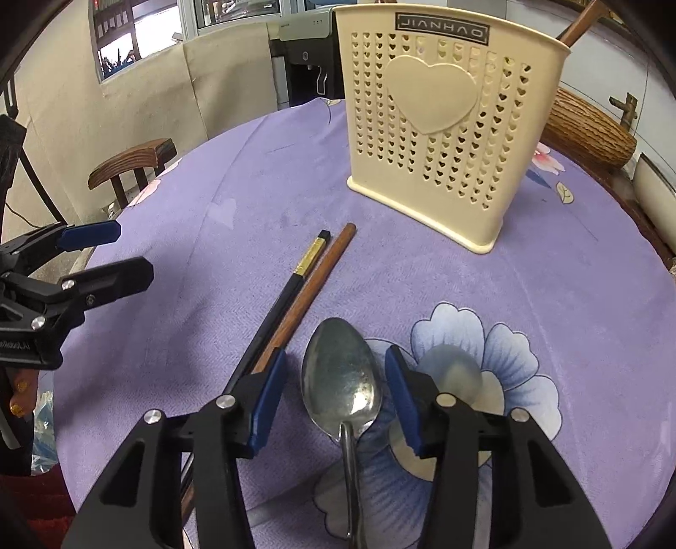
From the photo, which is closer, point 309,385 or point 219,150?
point 309,385

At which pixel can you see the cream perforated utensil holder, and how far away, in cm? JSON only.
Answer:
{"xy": [444, 126], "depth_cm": 12.1}

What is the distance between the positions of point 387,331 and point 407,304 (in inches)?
0.85

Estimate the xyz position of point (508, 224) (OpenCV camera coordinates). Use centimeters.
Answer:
(14.8, -5.3, 18.4)

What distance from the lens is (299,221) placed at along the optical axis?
191 millimetres

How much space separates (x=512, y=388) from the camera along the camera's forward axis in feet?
0.36

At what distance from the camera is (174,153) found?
358mm

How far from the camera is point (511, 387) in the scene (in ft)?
0.36

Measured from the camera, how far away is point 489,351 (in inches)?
4.88

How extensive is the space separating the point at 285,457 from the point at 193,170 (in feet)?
1.04

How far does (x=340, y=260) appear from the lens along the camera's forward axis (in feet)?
0.55

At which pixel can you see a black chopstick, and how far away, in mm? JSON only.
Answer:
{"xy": [292, 287], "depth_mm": 151}

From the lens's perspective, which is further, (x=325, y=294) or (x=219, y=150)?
(x=219, y=150)

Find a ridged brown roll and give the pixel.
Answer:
[587,126]

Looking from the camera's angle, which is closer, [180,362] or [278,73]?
[180,362]

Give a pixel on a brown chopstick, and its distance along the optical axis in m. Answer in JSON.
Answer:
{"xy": [321, 274], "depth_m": 0.155}

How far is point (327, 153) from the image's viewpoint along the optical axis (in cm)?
25.4

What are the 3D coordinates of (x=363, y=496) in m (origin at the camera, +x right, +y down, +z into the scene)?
(0.012, 0.093, 0.087)

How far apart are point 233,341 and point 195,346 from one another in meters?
0.03

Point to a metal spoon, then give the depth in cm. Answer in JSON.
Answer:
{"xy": [342, 380], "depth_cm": 11.1}

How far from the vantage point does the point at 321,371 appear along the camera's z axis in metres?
0.11

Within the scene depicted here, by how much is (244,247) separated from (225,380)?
95mm
